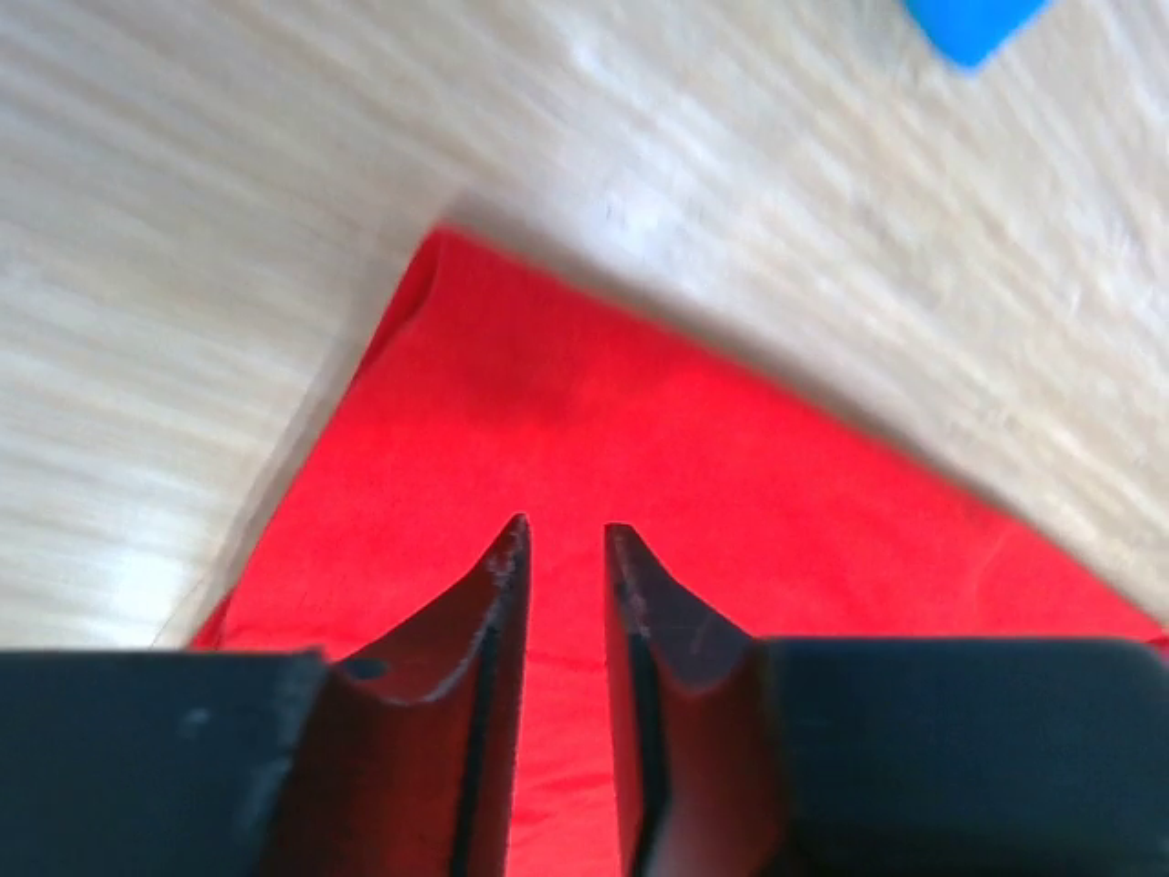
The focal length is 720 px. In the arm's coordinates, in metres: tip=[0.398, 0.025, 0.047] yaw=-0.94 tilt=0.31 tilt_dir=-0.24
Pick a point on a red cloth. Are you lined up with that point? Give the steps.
Red cloth: at (505, 393)
Going straight down, the gripper lands at: (538, 435)
Gap right in the image ≈ -0.007 m
Gap up in the image ≈ 0.014 m
Image right, in the arm's axes = (cos(yaw), sin(yaw)) = (cos(-0.94), sin(-0.94)) = (0.590, -0.808)
Image up, in the arm's axes = (-sin(yaw), cos(yaw)) = (0.808, 0.590)
Move = gap right × image right + gap up × image up = -0.007 × (0.590, -0.808) + 0.014 × (0.808, 0.590) = (0.007, 0.014) m
New position = tip + move = (0.398, 0.025) + (0.007, 0.014) = (0.405, 0.039) m
Distance to move = √(0.007² + 0.014²) = 0.016 m
Lined up (within 0.02 m)? 0.016 < 0.02, so yes
